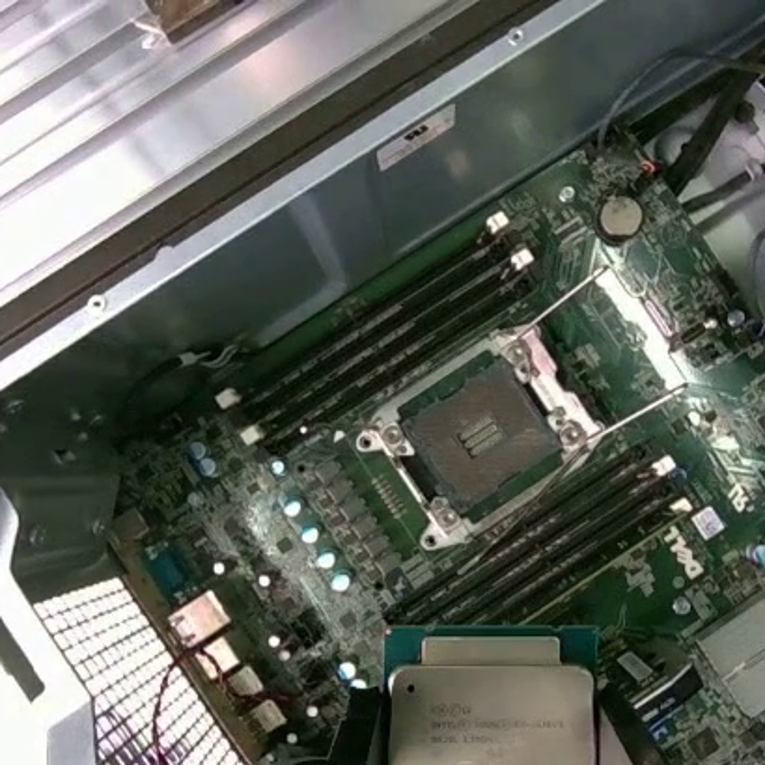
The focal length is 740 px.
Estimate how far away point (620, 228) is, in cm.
34.9
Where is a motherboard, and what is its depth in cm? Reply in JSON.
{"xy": [540, 428], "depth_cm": 34.8}
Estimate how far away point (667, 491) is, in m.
0.340
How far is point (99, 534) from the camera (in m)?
0.285
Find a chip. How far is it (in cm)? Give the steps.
Pixel: (482, 437)
Opposite edges: (423, 478), (534, 404)
Span in pixels = √((534 − 423)² + (478 − 404)²) = 133 px
Actual span ≈ 6.2 cm
Distance from the camera = focal length × actual span ÷ span in pixels = 740 × 6.2 ÷ 133 = 34.5 cm
